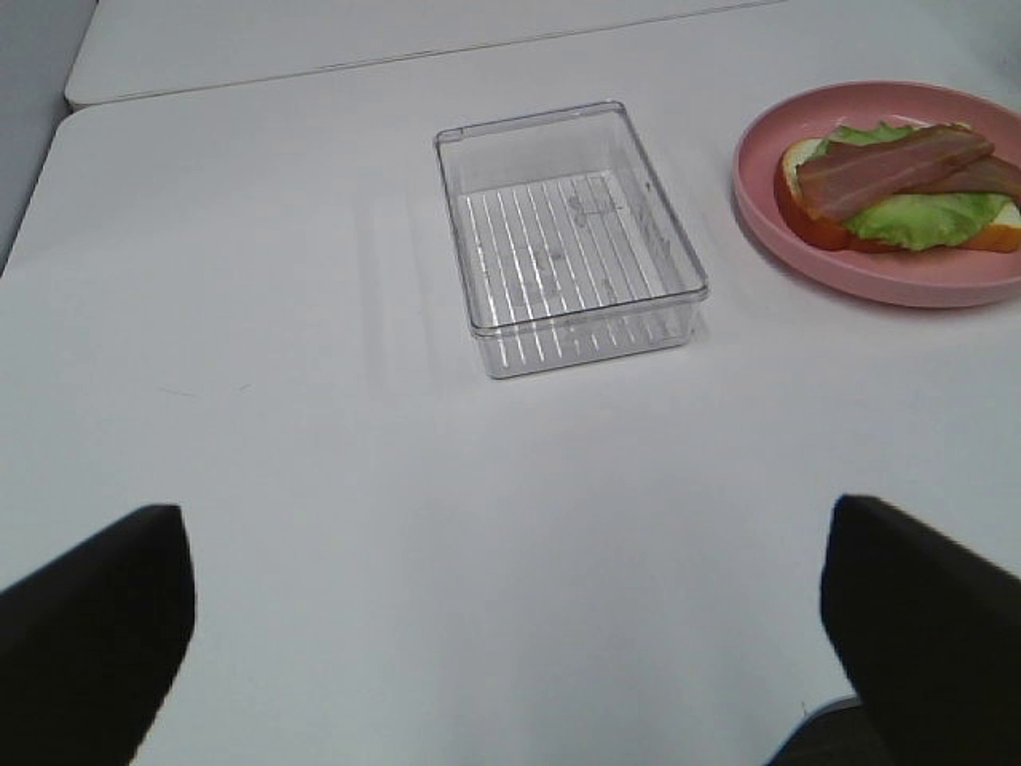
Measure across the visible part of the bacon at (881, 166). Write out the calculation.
True span ≈ 11.8 cm
Edges: (803, 199), (968, 130)
Span in pixels = √((968 - 803)² + (199 - 130)²) = 179 px
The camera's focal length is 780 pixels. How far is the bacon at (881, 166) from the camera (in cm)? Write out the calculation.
Depth = focal length × true span / span in pixels = 780 × 11.8 / 179 = 51.4 cm
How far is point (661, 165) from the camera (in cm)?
57.8
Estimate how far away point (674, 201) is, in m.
0.55
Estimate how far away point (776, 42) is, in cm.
67.2
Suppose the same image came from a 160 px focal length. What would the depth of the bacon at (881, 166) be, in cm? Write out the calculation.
Depth = focal length × true span / span in pixels = 160 × 11.8 / 179 = 10.5 cm
